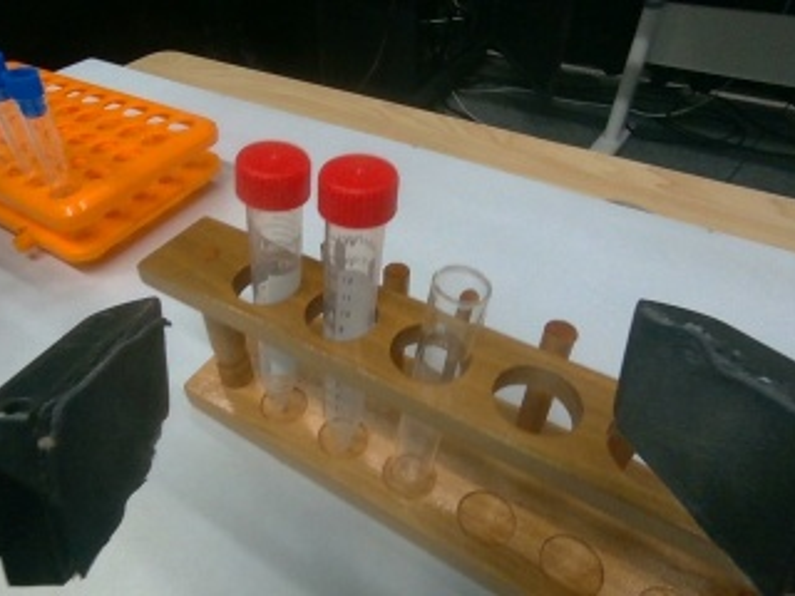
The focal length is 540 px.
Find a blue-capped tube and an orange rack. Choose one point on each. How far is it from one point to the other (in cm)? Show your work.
Blue-capped tube: at (21, 78), depth ~ 25.1 cm
Orange rack: at (142, 162), depth ~ 31.8 cm
Difference across the image ~ 4.0 cm
Depth difference = 31.8 - 25.1 = 6.7 cm
Straight-line distance = sqrt(difference across the image**2 + depth difference**2) = sqrt(4.0**2 + 6.7**2) = 7.8 cm
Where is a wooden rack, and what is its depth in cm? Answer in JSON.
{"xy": [545, 515], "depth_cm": 18.8}
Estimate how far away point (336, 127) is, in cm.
43.9
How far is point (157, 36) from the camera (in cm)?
148.8
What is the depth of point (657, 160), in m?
1.530
